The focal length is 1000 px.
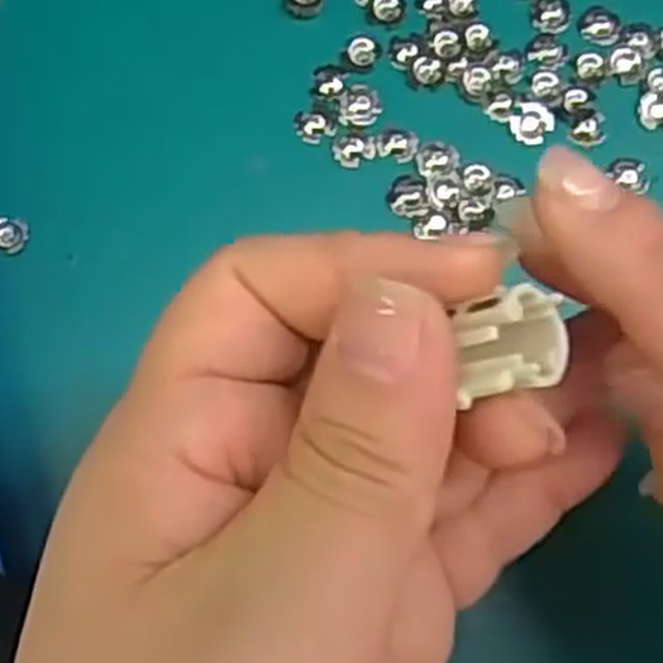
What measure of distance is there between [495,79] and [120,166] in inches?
3.96

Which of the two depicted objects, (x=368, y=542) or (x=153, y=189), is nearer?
(x=368, y=542)

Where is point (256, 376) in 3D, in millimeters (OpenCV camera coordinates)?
(-11, 7, 150)

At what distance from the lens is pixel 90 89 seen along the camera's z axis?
0.850 ft

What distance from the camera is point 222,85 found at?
260 mm

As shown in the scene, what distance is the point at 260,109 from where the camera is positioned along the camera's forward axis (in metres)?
0.259

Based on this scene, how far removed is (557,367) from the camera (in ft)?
0.468

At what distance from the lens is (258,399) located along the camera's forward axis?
14.9cm

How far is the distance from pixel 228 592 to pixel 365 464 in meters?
0.024

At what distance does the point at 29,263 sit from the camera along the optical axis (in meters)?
0.249

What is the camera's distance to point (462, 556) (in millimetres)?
178

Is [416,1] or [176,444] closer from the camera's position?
[176,444]

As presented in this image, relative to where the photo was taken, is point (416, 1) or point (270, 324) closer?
point (270, 324)

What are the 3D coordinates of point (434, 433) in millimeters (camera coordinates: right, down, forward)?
(14, 14, 139)

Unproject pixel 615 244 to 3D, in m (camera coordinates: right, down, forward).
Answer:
(0.040, -0.012, 0.142)

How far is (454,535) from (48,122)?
6.05 inches

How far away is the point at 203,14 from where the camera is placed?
263 millimetres

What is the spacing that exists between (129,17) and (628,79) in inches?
5.22

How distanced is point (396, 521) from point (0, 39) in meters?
0.187

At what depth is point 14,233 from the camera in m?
0.246

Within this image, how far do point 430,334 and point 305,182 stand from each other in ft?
0.415
